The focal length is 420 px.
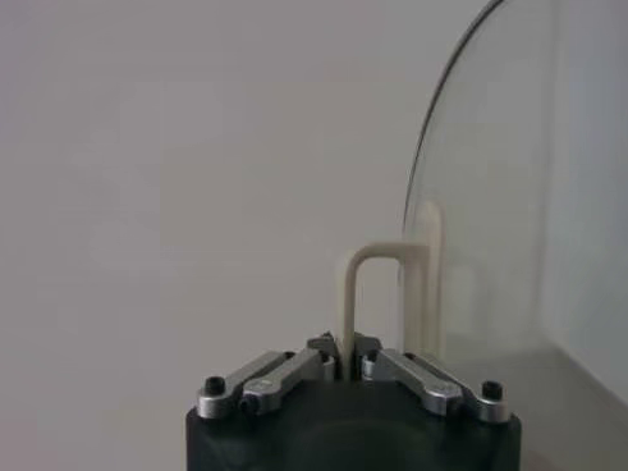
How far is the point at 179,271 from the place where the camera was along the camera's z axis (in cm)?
63.2

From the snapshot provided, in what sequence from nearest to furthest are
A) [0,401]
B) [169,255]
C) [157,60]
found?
[157,60], [169,255], [0,401]

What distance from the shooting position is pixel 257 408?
15.3 centimetres

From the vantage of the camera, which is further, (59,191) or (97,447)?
(97,447)

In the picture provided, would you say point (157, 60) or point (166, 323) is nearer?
point (157, 60)

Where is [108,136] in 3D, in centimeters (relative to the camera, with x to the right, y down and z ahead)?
(-29.2, -14.0, 60.2)

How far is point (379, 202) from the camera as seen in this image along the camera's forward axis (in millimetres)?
587

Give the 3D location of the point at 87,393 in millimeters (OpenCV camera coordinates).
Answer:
(-362, 253, 678)

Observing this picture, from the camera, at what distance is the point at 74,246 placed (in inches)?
25.03

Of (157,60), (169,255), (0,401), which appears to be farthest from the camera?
(0,401)

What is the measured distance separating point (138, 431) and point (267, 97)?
0.56 m

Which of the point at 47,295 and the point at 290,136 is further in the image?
the point at 47,295

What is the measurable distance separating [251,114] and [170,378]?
42.0 centimetres

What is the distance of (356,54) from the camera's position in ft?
1.83

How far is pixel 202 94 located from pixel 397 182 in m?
0.29

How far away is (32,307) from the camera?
657mm

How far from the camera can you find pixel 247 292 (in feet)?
2.05

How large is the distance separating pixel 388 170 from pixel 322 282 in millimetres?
184

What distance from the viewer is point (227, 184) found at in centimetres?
60.3

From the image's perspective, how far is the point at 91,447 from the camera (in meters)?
0.70

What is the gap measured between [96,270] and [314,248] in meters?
0.33

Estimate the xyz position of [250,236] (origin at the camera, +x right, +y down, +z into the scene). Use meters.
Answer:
(-0.092, 0.001, 0.612)

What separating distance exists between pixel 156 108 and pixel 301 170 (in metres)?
0.22
